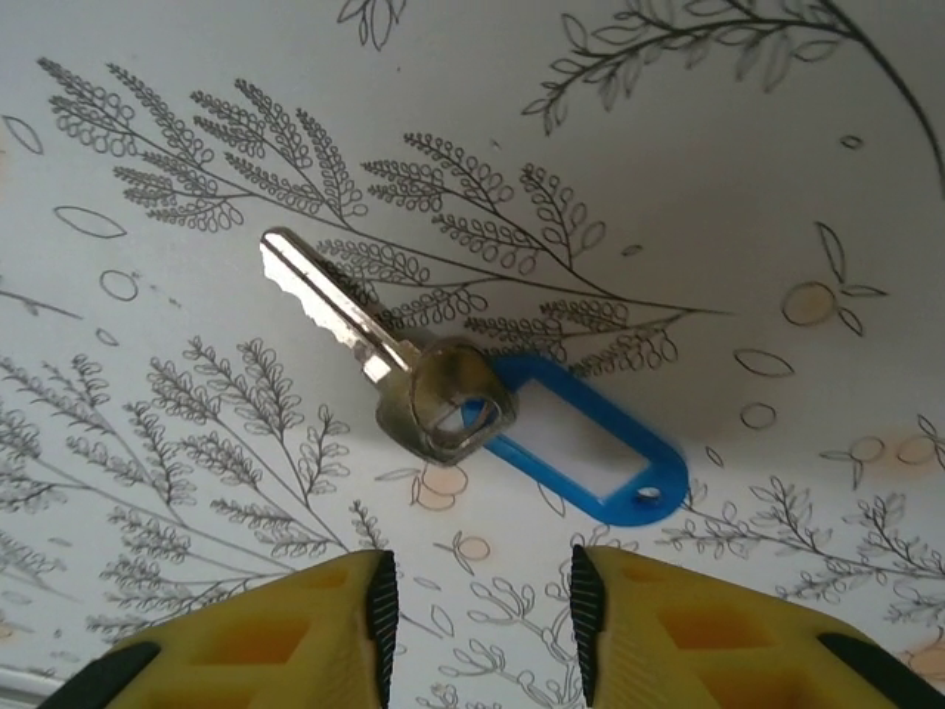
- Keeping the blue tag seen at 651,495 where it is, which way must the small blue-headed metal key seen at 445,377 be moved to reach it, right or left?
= right
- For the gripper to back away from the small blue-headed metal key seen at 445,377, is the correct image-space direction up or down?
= down
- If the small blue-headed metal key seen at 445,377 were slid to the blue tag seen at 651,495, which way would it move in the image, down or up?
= down
